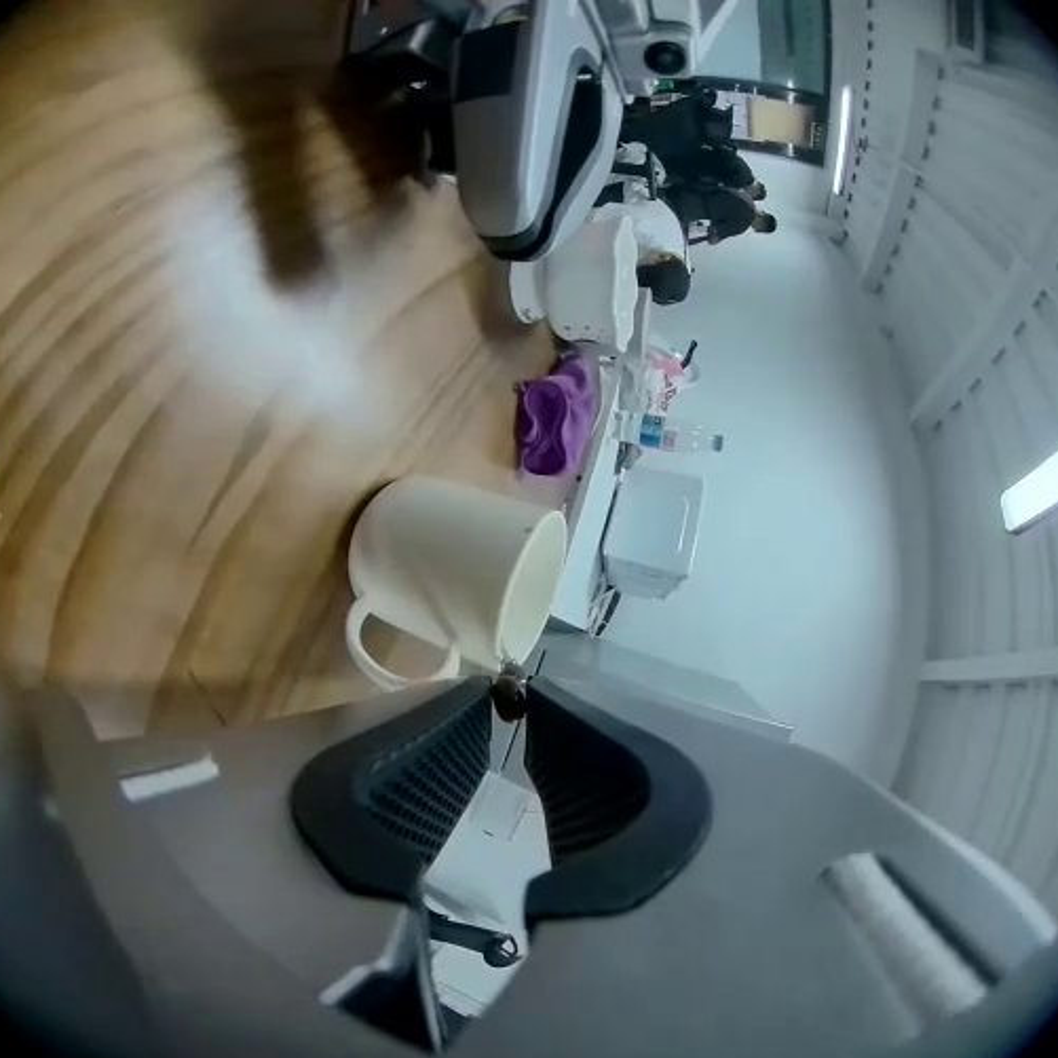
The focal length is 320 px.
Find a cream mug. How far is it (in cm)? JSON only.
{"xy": [457, 600], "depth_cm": 12.0}
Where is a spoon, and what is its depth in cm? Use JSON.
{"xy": [507, 691], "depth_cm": 10.5}
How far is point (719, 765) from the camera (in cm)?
69.1
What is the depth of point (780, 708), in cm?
108.1
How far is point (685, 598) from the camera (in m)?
1.347
